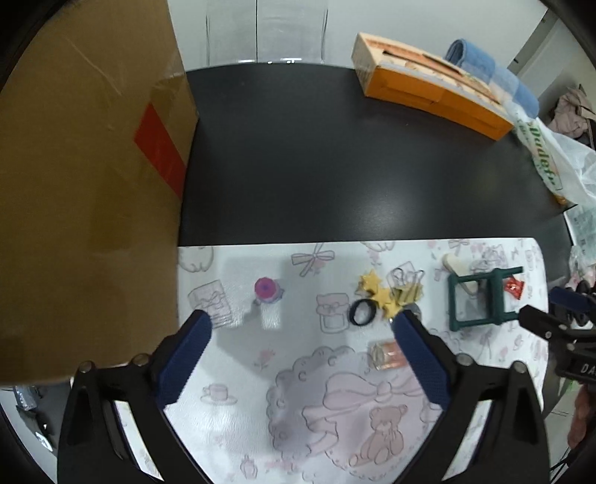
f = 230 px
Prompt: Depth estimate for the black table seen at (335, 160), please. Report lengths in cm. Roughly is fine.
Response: The camera sees the black table seen at (335, 160) at a depth of 25 cm.

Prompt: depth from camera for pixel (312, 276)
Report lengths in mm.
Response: Pixel (312, 276) appears at a camera distance of 213 mm.

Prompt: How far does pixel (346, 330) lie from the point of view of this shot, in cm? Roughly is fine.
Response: From the viewpoint of this photo, pixel (346, 330) is 20 cm away.

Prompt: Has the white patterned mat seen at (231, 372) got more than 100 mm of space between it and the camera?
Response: yes

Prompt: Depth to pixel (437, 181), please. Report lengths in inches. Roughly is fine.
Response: Relative to the camera, pixel (437, 181) sits at a depth of 10 in.

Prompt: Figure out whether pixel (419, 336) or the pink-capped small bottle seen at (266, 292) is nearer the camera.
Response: Between the pink-capped small bottle seen at (266, 292) and pixel (419, 336), the one closer to the camera is pixel (419, 336).

